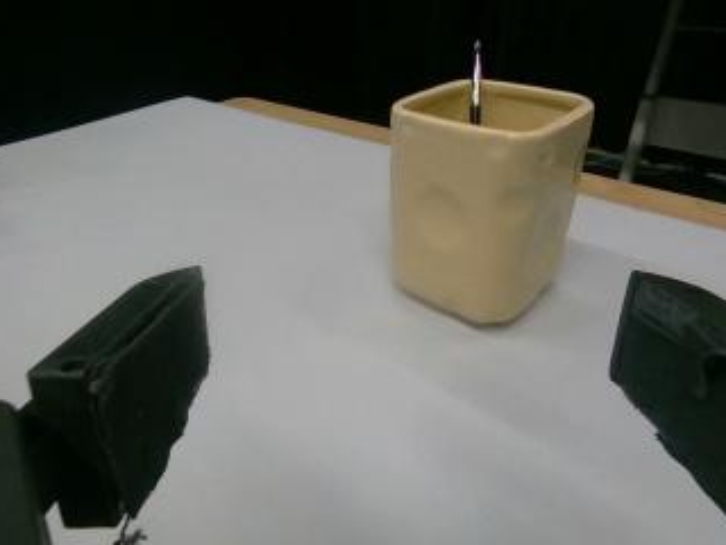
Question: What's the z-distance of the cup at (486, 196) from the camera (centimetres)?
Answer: Around 22.3 centimetres.

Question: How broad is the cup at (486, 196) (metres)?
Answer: 0.097 metres or so.

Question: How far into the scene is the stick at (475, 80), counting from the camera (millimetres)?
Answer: Depth: 280 millimetres.

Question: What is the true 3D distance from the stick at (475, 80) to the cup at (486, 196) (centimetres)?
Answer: Just about 9.4 centimetres.

